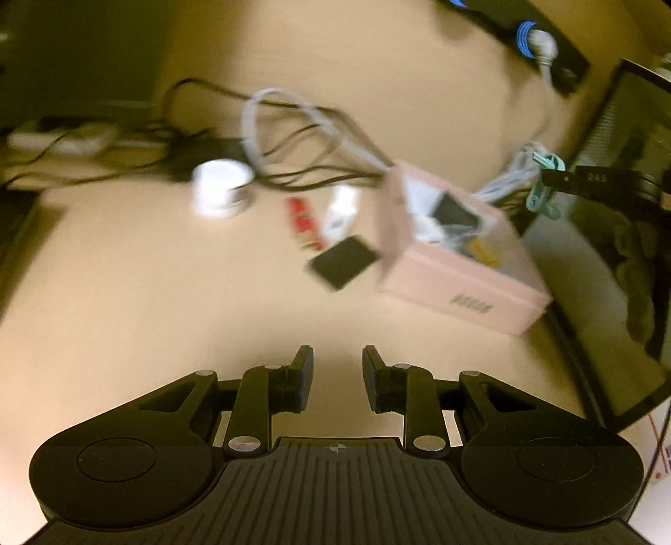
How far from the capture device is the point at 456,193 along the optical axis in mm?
413

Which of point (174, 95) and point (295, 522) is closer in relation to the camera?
point (295, 522)

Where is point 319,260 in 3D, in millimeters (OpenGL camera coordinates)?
(-17, 15, -304)

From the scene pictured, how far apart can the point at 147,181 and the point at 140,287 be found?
0.16 metres

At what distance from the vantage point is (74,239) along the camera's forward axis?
0.681 ft

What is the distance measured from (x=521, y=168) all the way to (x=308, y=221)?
0.35 meters

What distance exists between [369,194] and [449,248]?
14.0 centimetres

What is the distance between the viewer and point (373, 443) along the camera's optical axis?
0.206ft

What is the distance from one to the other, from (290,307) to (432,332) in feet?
0.46

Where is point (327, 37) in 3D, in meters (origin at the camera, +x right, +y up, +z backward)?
(-0.011, 0.290, -0.301)

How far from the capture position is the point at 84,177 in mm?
258

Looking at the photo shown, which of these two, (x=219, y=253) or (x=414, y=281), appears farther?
(x=414, y=281)

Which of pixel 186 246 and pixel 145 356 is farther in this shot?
pixel 186 246

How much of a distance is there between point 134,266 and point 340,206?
200 mm

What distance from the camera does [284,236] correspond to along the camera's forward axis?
0.31 meters

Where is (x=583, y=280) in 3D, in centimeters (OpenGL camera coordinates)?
(34.2, -0.5, -33.7)

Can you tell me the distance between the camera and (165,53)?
0.18m

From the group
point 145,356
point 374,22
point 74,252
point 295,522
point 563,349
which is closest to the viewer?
point 295,522

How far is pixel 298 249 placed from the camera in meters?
0.31

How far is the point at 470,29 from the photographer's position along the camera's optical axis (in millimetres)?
294

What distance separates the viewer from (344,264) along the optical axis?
312 mm

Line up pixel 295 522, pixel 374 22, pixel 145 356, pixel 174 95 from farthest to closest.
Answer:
1. pixel 174 95
2. pixel 374 22
3. pixel 145 356
4. pixel 295 522
